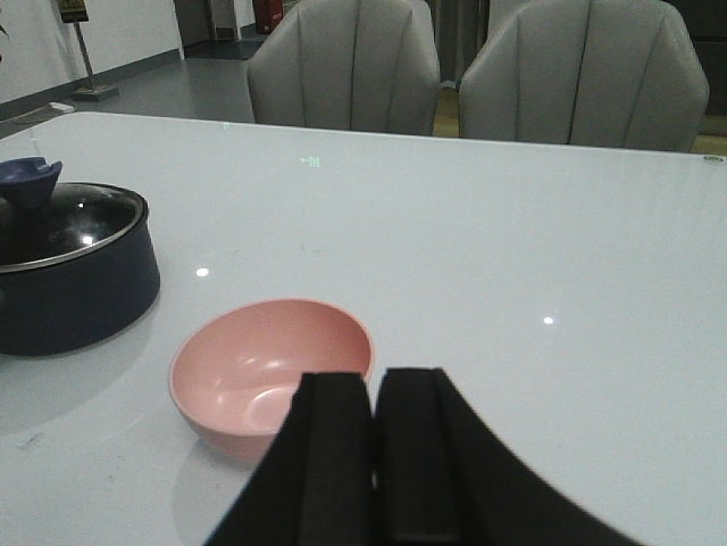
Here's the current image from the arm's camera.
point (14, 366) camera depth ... 46.6 centimeters
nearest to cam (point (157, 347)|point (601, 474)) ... point (601, 474)
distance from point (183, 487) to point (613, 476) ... 26.9 centimeters
